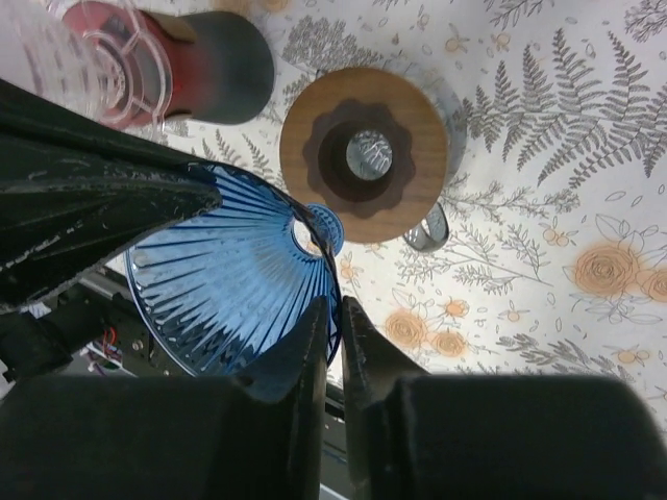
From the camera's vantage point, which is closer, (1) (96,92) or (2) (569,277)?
(1) (96,92)

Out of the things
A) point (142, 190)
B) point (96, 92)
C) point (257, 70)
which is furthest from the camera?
point (257, 70)

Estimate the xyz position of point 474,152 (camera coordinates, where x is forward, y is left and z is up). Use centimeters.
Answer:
(30.9, -10.4, 7.7)

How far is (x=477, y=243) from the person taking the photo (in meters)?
0.333

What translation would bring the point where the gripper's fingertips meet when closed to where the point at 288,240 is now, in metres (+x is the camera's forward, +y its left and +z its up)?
(0.039, 0.021, 0.026)

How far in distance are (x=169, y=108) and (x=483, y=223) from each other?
245 mm

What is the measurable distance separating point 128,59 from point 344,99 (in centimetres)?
12.4

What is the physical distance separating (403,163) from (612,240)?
0.185 metres

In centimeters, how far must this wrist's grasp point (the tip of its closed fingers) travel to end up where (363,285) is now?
24.2

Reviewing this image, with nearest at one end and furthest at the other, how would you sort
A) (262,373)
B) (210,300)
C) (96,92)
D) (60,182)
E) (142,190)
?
(262,373) → (60,182) → (142,190) → (210,300) → (96,92)

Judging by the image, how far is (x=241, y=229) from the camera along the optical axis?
0.584ft

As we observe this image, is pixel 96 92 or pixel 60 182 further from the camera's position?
pixel 96 92

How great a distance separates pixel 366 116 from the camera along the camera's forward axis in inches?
8.70

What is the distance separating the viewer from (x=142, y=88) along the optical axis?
234mm

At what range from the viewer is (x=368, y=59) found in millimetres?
312

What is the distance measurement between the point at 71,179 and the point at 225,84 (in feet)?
0.708

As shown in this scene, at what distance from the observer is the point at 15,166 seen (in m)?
0.101

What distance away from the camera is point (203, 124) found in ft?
1.273

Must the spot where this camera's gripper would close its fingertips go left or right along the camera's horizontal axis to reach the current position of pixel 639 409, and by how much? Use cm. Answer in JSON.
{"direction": "right", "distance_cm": 2.5}

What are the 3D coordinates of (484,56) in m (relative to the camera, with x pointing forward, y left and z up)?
(0.282, -0.102, 0.138)

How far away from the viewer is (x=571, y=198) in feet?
0.969

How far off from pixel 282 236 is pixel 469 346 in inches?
9.95

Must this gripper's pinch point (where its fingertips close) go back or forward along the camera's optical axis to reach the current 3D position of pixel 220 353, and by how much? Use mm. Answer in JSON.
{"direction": "forward", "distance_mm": 24}

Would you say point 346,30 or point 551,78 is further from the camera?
point 346,30

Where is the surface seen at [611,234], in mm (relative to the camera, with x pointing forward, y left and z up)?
(294, -199, 14)

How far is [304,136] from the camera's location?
239 mm

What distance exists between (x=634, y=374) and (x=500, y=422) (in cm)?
38.1
